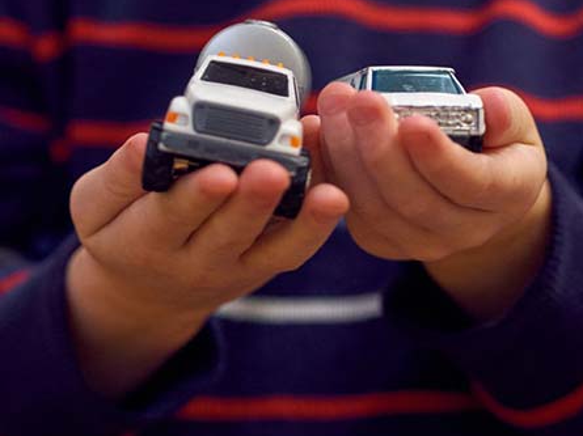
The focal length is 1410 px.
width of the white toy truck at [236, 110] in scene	2.8 centimetres
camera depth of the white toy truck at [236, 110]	26.1 centimetres
